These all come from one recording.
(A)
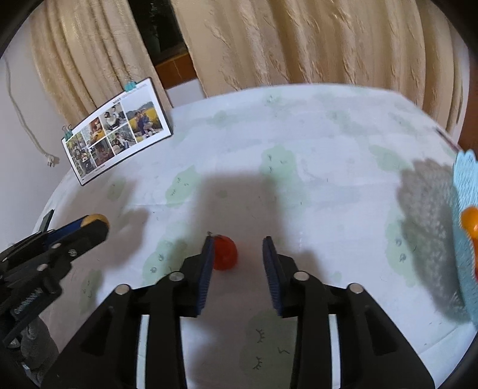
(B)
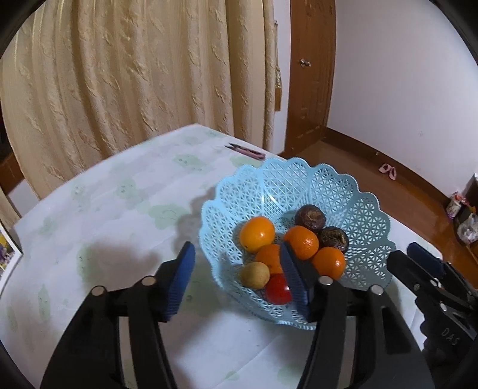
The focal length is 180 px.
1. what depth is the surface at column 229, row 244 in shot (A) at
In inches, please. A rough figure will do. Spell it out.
Five inches
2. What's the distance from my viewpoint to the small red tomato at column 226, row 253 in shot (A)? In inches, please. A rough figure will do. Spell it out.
Five inches
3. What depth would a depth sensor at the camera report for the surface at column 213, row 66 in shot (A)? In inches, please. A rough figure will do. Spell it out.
Twenty inches
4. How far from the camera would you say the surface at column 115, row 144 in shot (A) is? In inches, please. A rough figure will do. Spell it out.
Thirteen inches
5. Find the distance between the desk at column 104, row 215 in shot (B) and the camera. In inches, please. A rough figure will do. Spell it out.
Ten inches
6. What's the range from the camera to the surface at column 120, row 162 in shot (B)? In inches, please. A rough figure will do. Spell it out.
Fifteen inches
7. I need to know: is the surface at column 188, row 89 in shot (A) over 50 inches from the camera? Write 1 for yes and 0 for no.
0
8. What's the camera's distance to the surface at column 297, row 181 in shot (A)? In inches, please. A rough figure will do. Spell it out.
Seven inches
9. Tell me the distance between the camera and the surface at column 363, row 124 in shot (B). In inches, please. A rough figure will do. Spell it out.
Sixty-nine inches
